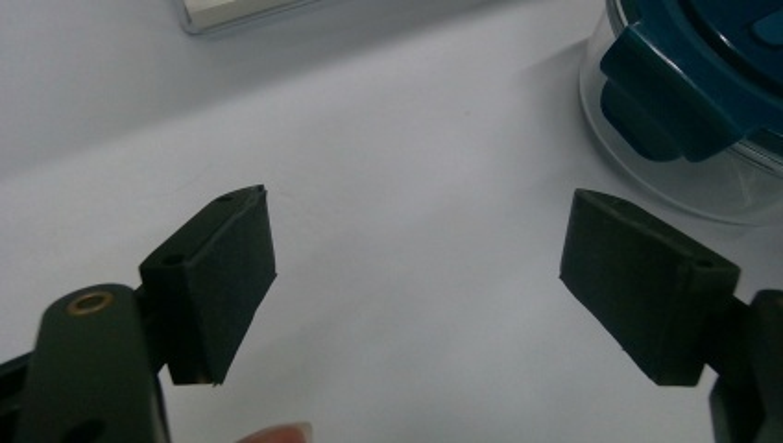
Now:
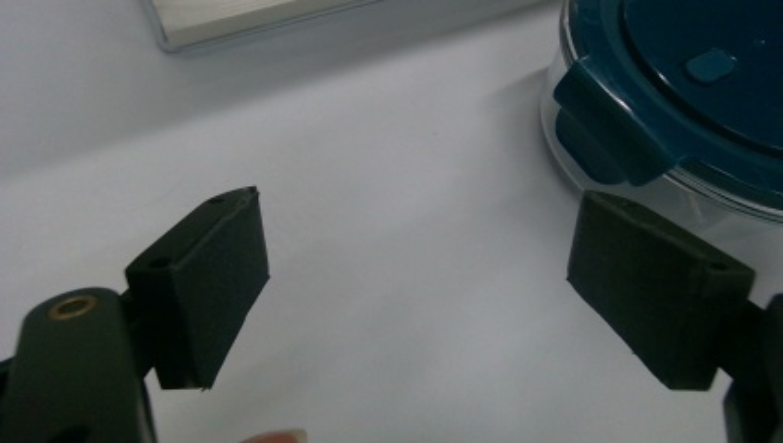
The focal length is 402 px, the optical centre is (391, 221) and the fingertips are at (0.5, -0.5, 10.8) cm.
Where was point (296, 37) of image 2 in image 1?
[320, 16]
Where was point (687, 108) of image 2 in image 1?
[755, 74]
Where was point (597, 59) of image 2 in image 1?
[651, 24]
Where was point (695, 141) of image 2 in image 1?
[765, 110]
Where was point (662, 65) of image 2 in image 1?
[724, 28]
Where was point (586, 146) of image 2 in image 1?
[636, 120]
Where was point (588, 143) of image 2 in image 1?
[639, 116]
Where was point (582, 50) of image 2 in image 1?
[634, 15]
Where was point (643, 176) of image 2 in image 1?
[703, 151]
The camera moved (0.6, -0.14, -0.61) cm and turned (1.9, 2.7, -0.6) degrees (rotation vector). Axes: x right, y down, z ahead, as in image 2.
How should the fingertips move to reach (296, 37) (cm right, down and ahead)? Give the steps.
In image 1: (320, 16)
Lens distortion: small
With the camera's turn undone = (320, 16) rotated by (-1.9, -2.7, 0.6) degrees = (304, 30)
Shift in x = 304 − 296 = 8 px, too small to triangulate
Depth ≈ 22.5 cm
Right of the camera = (x − centre x) × depth ÷ focal length = (296 − 391) × 22.5 ÷ 402 = -5.3 cm
Down from the camera = (y − centre y) × depth ÷ focal length = (37 − 221) × 22.5 ÷ 402 = -10.3 cm
From the fingertips = (right, down, depth) − fingertips = (-5.3, -10.3, 22.5) − (0.5, -0.5, 10.8) = (-5.8, -9.8, 11.7) cm
Between the fingers? no
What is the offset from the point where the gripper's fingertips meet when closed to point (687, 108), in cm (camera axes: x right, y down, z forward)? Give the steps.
In image 1: (755, 74)
Lens distortion: small
With the camera's turn undone = (755, 74) rotated by (-1.9, -2.7, 0.6) degrees = (720, 98)
Shift in x = 720 − 687 = 33 px
Pixels from centre = 720 − 391 = 329 px
Depth = (focal length × move right − pixels from centre × move ahead) ÷ shift = (402 × 0.6 − 329 × (-0.61)) ÷ 33 = (241.2 − (-200.69)) ÷ 33 = 441.89 ÷ 33 = 13.4 cm
Right of the camera = (x − centre x) × depth ÷ focal length = (687 − 391) × 13.4 ÷ 402 = 9.9 cm
Down from the camera = (y − centre y) × depth ÷ focal length = (108 − 221) × 13.4 ÷ 402 = -3.8 cm
From the fingertips = (right, down, depth) − fingertips = (9.9, -3.8, 13.4) − (0.5, -0.5, 10.8) = (9.4, -3.3, 2.6) cm
Between the fingers? no
